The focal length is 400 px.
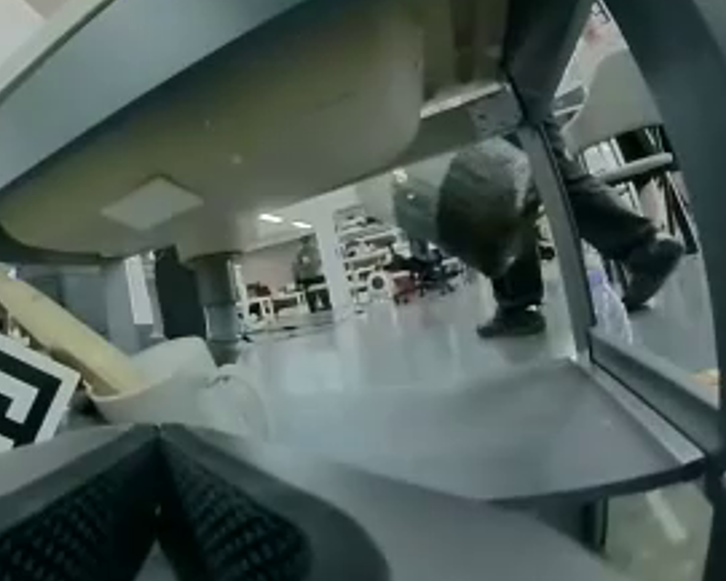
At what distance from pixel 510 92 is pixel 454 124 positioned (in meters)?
0.08

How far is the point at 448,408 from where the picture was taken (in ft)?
1.39

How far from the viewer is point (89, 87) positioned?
0.18 m

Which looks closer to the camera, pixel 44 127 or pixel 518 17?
pixel 44 127

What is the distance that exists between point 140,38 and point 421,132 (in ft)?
1.28

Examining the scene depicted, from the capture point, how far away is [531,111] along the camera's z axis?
0.43m

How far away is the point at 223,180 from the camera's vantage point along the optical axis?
298 millimetres

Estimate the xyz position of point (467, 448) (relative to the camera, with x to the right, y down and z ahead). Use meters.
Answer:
(0.080, 0.113, 0.313)

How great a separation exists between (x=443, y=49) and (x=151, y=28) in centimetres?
29.6

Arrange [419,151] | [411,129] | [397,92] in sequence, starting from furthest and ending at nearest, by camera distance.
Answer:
[419,151]
[411,129]
[397,92]

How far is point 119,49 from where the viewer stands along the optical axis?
17.5 centimetres

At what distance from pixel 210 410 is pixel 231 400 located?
1.5 centimetres

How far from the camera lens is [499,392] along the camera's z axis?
435 millimetres

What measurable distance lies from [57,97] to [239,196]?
0.17 meters

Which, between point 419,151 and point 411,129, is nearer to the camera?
point 411,129

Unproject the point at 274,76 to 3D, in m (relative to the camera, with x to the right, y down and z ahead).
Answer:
(-0.047, -0.135, 0.234)

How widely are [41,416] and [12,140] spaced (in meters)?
0.22

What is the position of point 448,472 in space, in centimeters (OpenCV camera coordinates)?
(6.1, 11.7, 27.9)

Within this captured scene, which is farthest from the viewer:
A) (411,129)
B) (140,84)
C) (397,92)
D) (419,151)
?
(419,151)

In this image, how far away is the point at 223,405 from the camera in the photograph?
23.1 cm

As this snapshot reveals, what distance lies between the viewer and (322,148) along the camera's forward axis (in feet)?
1.01

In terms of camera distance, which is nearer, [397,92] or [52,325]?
[52,325]

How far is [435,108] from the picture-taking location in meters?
0.50
